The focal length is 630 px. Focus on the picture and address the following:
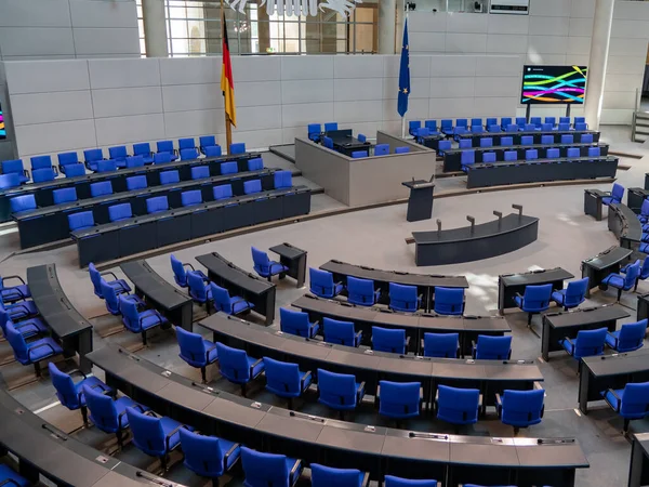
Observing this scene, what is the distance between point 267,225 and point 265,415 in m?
8.08

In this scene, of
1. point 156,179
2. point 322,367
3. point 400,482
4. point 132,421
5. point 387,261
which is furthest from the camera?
point 156,179

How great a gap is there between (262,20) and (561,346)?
15232 mm

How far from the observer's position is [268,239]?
13.4 m

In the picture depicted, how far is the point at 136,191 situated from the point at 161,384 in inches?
304

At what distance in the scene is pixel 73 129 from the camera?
1628cm

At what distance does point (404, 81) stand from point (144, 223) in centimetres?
1051

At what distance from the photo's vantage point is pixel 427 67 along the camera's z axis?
21656mm

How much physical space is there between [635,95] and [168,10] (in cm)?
1869

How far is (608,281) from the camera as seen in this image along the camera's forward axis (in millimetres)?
10469

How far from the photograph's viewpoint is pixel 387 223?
14.4 m

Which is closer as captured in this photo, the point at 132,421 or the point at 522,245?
the point at 132,421

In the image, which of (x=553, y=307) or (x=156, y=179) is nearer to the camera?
(x=553, y=307)

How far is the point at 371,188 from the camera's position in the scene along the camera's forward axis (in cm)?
1536

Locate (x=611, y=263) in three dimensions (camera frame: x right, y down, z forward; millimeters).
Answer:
(4861, 339, 10609)

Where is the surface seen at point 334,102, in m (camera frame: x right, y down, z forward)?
(0.34, -4.63, 20.56)

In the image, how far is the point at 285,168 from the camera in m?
17.7

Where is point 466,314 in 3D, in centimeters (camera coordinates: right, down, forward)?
(232, 116, 1024)

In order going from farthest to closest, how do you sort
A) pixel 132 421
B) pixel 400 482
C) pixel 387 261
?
1. pixel 387 261
2. pixel 132 421
3. pixel 400 482

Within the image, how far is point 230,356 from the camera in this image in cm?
747

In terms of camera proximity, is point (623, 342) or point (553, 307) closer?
point (623, 342)

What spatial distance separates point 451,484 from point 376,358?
191 centimetres

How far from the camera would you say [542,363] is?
873 centimetres
